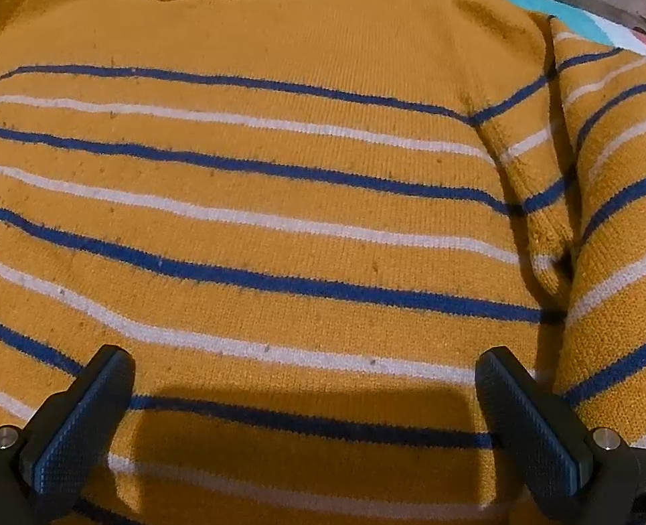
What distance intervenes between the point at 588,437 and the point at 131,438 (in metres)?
0.108

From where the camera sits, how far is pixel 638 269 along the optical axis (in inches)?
3.23

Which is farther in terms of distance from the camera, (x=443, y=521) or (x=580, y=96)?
(x=580, y=96)

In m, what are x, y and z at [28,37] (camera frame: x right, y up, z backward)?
(-0.181, 0.134, -0.176)

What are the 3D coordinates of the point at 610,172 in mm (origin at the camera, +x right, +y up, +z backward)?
(87, 25, -100)

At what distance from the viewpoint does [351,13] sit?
183mm

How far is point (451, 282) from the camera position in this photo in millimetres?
118

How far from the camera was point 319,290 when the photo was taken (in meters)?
0.116

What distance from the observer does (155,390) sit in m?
0.100

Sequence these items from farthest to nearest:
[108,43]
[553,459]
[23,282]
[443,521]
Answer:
[108,43]
[23,282]
[443,521]
[553,459]

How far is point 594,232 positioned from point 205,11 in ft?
0.672

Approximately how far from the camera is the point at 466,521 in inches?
3.38

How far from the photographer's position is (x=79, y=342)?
10.4 cm

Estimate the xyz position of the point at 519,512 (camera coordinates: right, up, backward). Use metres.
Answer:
(0.051, -0.066, -0.084)

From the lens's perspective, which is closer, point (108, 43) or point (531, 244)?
point (531, 244)

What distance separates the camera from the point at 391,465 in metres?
0.093

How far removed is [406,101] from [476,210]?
0.180 ft

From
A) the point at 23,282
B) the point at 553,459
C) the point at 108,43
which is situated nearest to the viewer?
the point at 553,459

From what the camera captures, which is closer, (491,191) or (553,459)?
(553,459)

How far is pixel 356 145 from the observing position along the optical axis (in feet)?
0.464

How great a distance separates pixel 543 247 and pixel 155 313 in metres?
0.117

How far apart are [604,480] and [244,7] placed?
0.779 feet
